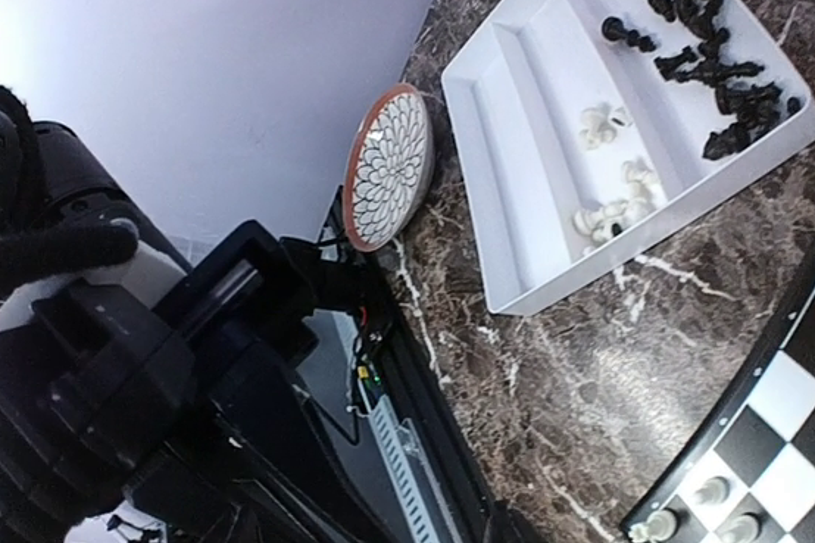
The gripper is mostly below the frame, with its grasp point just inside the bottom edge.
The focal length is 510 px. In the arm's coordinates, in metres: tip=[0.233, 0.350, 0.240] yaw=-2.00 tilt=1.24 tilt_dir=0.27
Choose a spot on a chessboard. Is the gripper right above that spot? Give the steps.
Chessboard: pixel (777, 436)
Spot straight below the gripper: (757, 455)
Error right in the image ≈ 0.012 m
Error up in the image ≈ 0.008 m
Image right, in the arm's axes = (cos(yaw), sin(yaw)) = (cos(-2.00), sin(-2.00)) = (-0.416, -0.909)
Image up, in the arm's axes = (-sin(yaw), cos(yaw)) = (0.909, -0.416)
Move = error right × image right + error up × image up = 0.012 × (-0.416, -0.909) + 0.008 × (0.909, -0.416) = (0.002, -0.014) m
New position = tip + move = (0.233, 0.350) + (0.002, -0.014) = (0.235, 0.336) m
Distance to move = √(0.002² + (-0.014)²) = 0.014 m
Lined up (within 0.02 m)? 0.014 < 0.02, so yes
